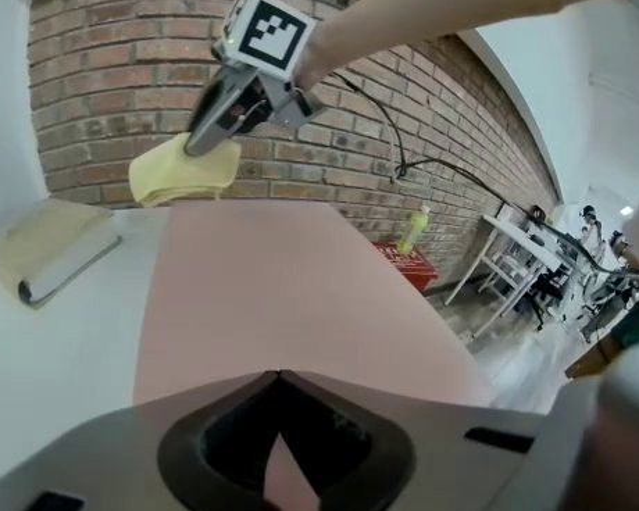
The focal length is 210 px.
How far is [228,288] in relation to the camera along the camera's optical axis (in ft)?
0.462

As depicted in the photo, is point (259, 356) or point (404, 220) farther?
point (404, 220)

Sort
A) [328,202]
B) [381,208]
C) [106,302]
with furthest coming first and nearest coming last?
[381,208], [328,202], [106,302]

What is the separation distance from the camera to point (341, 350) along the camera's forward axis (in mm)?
134

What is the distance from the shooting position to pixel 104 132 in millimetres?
305

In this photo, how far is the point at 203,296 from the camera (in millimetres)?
130

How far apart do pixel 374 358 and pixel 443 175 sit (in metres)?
1.082

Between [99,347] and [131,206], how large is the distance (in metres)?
0.513

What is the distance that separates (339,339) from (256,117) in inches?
10.67

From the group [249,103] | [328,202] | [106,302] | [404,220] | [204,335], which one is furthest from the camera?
[404,220]

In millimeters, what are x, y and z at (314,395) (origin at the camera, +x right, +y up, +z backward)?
(0, -56, -75)

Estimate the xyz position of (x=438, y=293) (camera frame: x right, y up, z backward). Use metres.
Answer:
(1.049, -0.317, -1.770)

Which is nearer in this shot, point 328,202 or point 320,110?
point 320,110

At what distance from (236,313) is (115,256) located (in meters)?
0.223

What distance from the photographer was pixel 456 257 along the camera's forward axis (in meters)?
1.542

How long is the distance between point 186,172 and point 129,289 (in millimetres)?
165

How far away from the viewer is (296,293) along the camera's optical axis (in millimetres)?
156

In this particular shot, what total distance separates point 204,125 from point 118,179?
0.436 m

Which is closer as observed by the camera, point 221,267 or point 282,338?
point 282,338

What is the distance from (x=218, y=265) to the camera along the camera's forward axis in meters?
0.152

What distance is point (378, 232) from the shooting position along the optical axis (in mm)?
960

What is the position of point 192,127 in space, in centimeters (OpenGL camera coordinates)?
(-14.9, 16.5, -20.9)

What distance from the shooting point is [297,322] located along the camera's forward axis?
0.459ft
